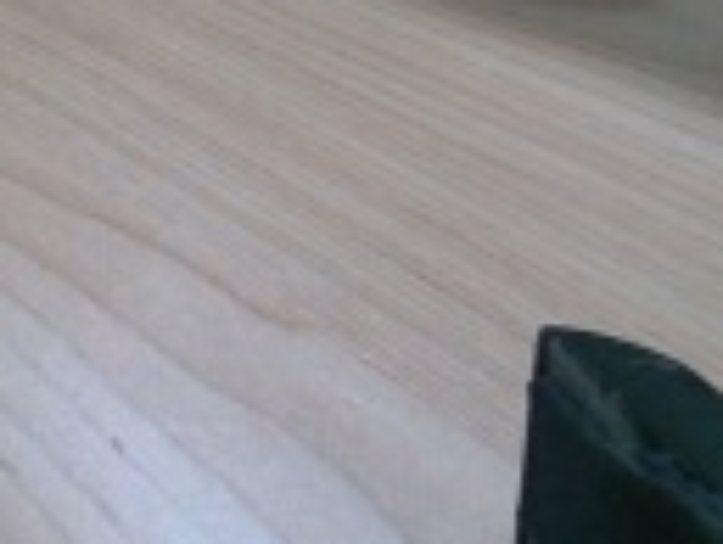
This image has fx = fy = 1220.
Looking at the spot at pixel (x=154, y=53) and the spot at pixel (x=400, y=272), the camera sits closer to the spot at pixel (x=400, y=272).
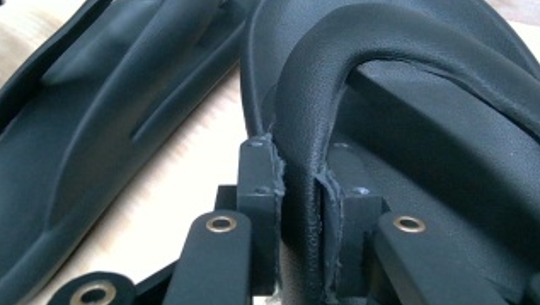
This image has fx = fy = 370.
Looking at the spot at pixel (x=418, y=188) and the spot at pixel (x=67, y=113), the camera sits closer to the spot at pixel (x=418, y=188).
